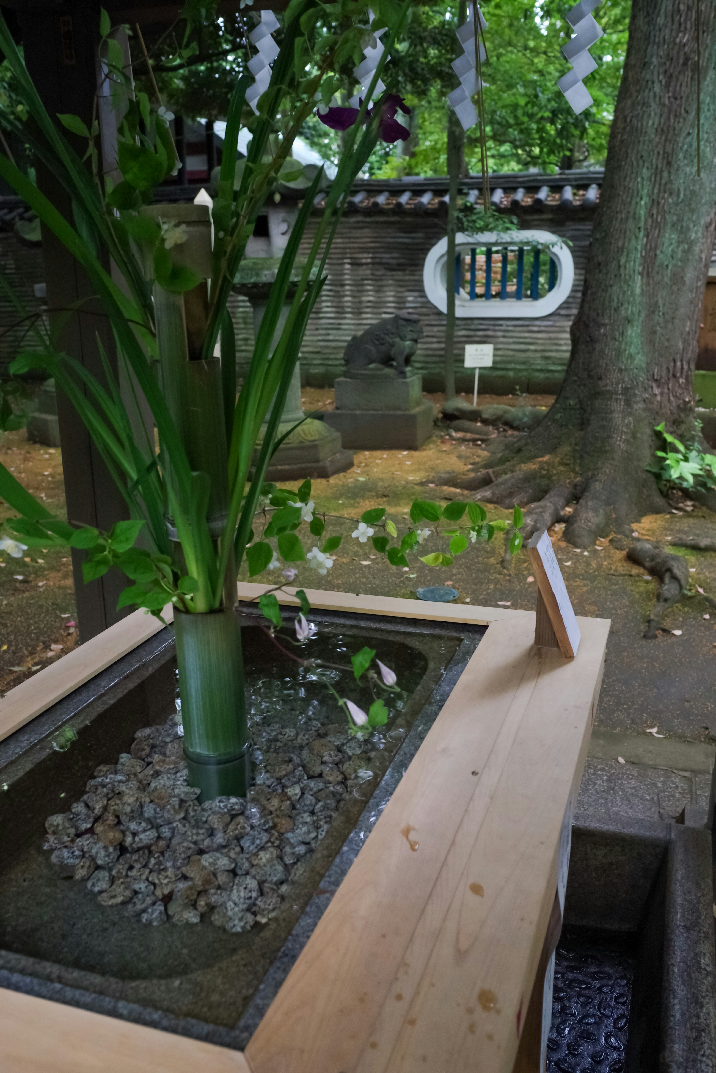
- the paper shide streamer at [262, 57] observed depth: 118.5 in
